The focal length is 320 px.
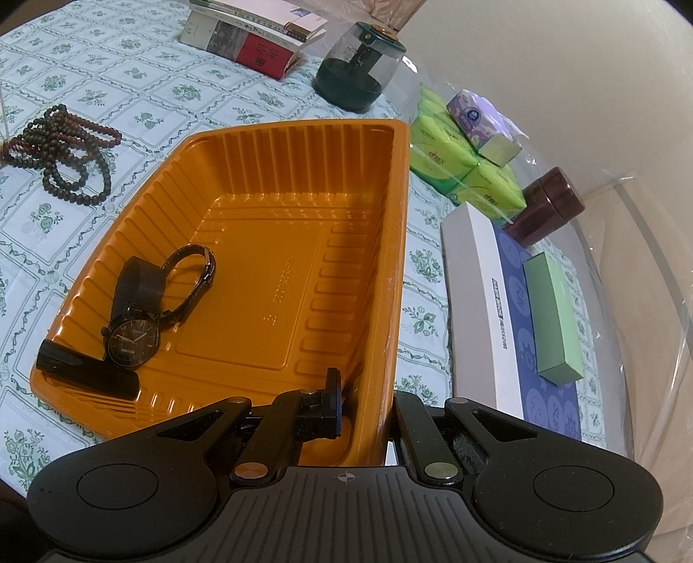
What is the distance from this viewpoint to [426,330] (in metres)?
0.35

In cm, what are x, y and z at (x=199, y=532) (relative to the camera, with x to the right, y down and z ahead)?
(-2.3, 3.7, 3.8)

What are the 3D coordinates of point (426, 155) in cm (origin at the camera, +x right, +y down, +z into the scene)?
(12.8, -23.0, 47.0)

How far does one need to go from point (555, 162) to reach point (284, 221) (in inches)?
59.29

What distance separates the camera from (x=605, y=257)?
3.517 feet

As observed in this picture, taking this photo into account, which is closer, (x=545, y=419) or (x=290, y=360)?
(x=290, y=360)

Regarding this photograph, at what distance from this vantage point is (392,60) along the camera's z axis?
429 mm

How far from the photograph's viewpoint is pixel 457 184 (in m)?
0.50

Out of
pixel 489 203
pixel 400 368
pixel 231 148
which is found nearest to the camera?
pixel 231 148

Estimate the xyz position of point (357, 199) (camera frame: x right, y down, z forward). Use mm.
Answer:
(9, -85, 265)

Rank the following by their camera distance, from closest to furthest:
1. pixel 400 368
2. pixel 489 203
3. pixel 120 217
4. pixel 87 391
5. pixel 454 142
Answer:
pixel 87 391 → pixel 120 217 → pixel 400 368 → pixel 454 142 → pixel 489 203

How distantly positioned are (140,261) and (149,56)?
410 millimetres

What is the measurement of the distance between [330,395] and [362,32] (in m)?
0.53

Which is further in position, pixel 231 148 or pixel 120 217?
pixel 231 148

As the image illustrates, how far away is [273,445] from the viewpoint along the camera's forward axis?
0.06 m

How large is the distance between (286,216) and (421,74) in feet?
3.32

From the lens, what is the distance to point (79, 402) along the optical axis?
11.4 centimetres

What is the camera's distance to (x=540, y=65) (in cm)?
86.4

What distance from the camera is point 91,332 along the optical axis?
16.1 centimetres

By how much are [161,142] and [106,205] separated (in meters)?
0.10

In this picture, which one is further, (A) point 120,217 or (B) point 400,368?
(B) point 400,368

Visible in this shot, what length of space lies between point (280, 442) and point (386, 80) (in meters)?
0.58

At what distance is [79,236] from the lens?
197 millimetres
